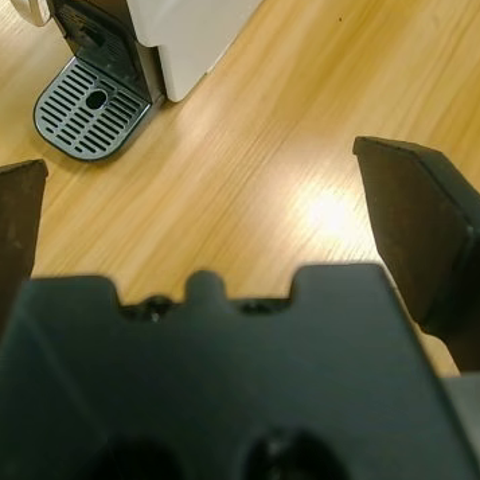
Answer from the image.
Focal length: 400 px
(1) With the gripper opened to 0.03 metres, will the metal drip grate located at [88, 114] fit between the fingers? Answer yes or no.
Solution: no
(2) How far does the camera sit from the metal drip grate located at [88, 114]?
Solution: about 34 centimetres
